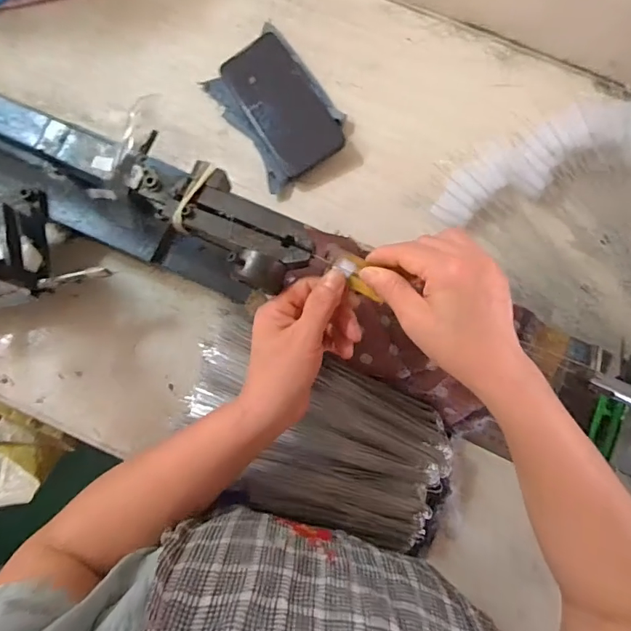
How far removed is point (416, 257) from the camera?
0.31 metres

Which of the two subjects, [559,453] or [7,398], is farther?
[7,398]

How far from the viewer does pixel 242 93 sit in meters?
0.52

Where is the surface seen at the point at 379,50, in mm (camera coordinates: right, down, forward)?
(75, -314, 546)

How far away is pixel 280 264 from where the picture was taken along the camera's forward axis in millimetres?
345

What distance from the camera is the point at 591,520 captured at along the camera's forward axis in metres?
0.29

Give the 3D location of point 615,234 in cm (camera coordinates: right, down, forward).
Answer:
(32.8, -8.9, 50.5)

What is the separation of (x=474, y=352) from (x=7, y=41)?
634mm

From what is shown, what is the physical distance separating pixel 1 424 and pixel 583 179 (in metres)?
0.72

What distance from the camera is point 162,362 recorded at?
501 millimetres

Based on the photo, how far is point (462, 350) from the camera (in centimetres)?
28.7

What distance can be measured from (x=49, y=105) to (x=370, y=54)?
1.245 feet

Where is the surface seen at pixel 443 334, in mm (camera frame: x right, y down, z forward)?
(80, 12, 288)

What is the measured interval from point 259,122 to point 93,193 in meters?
0.23

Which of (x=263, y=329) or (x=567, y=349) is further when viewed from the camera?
(x=567, y=349)

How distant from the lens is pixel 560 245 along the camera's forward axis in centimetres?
51.1

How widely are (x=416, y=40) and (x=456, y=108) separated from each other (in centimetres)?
10.3

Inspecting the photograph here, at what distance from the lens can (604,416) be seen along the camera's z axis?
1.435 feet

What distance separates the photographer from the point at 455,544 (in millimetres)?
467

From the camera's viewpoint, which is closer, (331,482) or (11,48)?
(331,482)

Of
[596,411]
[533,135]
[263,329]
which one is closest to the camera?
[263,329]

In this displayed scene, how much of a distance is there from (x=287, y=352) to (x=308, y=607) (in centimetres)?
15.6

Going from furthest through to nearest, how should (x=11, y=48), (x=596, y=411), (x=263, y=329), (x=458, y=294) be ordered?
1. (x=11, y=48)
2. (x=596, y=411)
3. (x=263, y=329)
4. (x=458, y=294)
